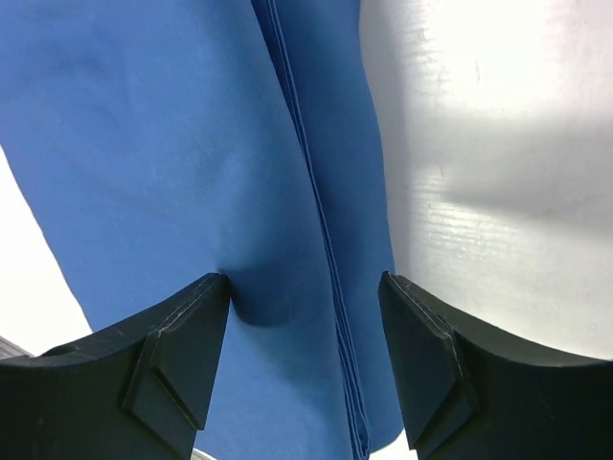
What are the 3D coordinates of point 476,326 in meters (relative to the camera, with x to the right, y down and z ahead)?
(0.041, 0.023, 0.089)

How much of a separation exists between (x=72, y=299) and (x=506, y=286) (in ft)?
1.62

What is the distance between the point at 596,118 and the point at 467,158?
0.05m

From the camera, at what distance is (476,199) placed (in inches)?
6.70

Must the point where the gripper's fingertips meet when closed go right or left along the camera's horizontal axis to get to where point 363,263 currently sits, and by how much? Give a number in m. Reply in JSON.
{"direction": "right", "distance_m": 0.029}

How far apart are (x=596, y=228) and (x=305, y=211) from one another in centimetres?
11.9

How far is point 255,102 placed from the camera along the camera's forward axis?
0.394ft

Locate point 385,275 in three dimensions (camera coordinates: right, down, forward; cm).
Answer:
(3.1, 1.8, 14.3)

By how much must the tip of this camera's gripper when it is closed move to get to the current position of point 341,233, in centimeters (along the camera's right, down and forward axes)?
(1.8, -1.7, 0.8)

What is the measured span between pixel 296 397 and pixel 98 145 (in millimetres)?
150

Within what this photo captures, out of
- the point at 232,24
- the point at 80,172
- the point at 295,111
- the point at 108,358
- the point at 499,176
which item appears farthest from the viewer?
the point at 80,172

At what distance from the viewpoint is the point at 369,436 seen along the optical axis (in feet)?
0.61

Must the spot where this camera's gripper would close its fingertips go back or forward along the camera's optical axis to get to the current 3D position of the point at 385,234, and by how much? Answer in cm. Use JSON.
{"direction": "forward", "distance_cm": 2.4}

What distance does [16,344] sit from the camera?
0.71m

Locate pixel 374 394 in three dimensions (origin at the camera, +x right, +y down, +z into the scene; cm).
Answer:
(3.5, 8.3, 18.7)

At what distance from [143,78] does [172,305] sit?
0.08 metres

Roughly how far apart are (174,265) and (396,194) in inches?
4.55

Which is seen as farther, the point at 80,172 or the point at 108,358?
the point at 80,172

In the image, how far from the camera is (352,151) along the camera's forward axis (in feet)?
0.49

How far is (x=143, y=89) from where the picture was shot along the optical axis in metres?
0.14

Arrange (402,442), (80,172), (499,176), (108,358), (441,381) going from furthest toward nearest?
(402,442), (80,172), (499,176), (441,381), (108,358)

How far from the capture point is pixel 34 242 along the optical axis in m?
0.46

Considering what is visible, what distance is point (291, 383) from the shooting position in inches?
6.15

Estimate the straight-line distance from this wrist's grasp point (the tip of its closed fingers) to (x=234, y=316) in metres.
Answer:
0.03

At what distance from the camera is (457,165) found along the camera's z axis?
16.9 cm

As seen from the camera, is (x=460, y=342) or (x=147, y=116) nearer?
(x=460, y=342)

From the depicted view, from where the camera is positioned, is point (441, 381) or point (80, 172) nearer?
point (441, 381)
